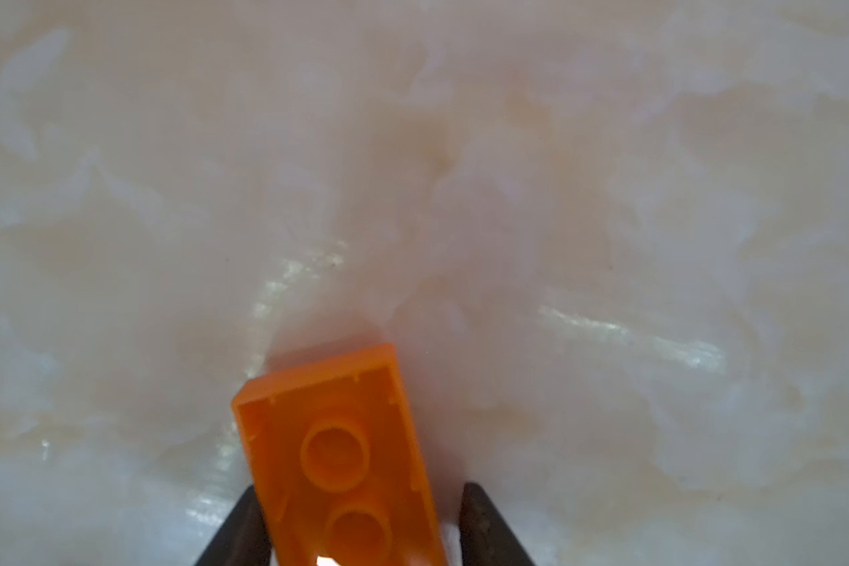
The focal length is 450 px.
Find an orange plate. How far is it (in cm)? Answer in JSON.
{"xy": [309, 447], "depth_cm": 8.4}
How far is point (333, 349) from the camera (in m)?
0.098
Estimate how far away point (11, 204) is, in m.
0.099
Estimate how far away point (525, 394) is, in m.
0.096
